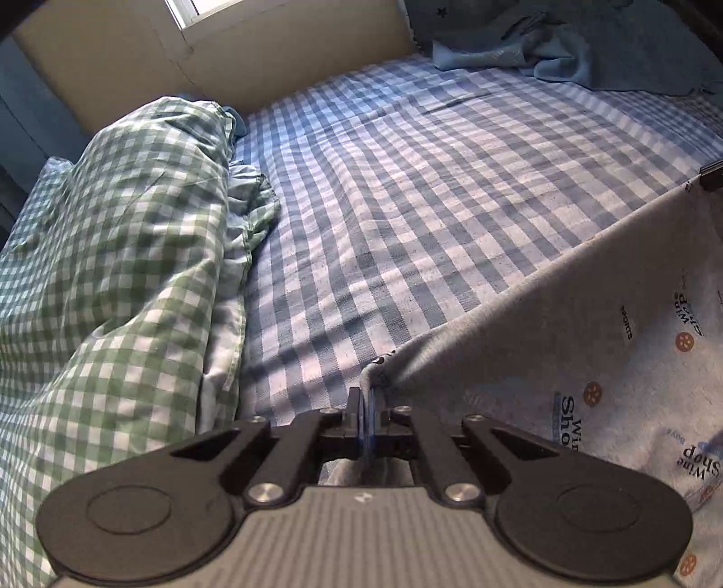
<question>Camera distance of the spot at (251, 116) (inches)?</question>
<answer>25.5 inches</answer>
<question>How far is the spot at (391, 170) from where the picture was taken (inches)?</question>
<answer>14.7 inches</answer>
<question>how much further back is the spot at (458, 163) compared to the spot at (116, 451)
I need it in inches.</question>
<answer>8.0 inches</answer>
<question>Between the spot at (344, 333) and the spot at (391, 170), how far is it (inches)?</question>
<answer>8.6 inches</answer>
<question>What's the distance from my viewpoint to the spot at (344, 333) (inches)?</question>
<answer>10.4 inches</answer>
